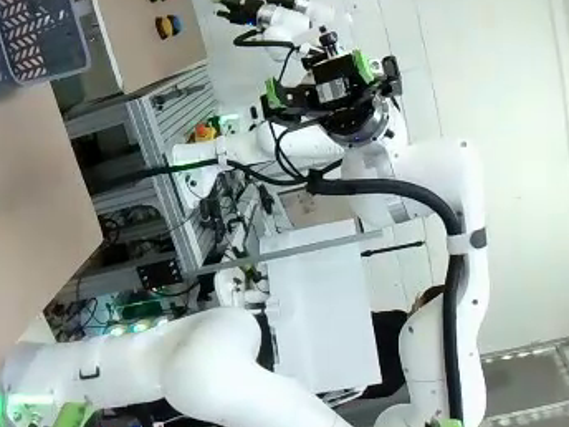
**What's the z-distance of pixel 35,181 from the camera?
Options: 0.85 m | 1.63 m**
0.85 m

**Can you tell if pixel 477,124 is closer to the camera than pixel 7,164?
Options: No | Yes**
No

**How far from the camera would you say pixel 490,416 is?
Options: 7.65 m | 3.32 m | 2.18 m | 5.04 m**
3.32 m

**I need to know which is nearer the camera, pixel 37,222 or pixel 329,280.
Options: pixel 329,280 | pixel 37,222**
pixel 37,222

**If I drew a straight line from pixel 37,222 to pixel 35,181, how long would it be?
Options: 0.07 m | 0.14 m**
0.07 m

